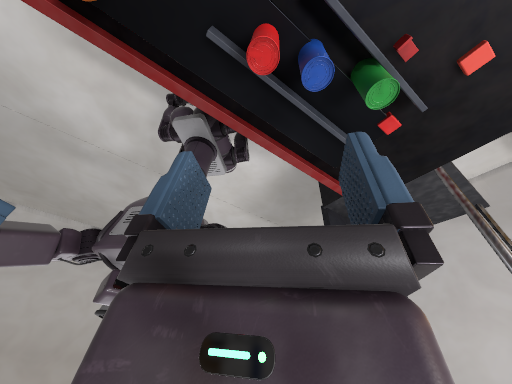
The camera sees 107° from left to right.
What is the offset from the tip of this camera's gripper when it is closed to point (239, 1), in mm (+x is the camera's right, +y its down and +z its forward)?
(-38, -334, 222)

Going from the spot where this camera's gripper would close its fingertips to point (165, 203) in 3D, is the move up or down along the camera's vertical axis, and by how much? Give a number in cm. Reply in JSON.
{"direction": "down", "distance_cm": 2.4}

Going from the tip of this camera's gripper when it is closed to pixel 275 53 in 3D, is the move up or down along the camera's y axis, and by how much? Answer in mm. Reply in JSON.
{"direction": "up", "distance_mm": 219}

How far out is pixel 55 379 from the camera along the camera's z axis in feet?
7.90

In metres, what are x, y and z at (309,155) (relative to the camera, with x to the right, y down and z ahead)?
(0.177, -0.120, 0.629)

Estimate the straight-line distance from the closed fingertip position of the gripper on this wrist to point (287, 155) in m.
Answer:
0.49

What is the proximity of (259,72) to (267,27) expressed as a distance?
0.278 feet

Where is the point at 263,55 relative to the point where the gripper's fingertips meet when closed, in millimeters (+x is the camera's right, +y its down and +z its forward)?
(5, -219, 201)

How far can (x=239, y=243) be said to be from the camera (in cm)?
6.7

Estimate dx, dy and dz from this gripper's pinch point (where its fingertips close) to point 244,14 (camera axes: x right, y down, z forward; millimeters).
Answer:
(-30, -322, 236)

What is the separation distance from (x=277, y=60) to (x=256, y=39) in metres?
0.05

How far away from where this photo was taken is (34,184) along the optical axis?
8.446 ft

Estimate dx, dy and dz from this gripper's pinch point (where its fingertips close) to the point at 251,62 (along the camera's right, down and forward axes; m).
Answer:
(-0.016, -0.213, 0.210)

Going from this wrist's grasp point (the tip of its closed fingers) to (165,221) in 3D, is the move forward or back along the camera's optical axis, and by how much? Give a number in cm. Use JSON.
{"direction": "back", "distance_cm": 3.4}

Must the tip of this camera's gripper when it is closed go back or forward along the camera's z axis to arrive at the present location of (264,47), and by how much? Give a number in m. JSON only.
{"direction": "forward", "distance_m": 0.192}

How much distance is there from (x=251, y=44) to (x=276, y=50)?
0.04 m

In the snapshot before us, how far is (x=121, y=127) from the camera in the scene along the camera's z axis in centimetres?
177.2

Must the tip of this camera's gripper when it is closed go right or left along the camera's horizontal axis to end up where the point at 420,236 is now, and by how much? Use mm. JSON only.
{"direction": "right", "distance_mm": 47}

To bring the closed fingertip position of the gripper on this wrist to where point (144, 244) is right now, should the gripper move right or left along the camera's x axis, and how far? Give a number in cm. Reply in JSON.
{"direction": "left", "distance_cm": 5.1}

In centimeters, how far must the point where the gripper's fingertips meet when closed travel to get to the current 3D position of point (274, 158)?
182.5
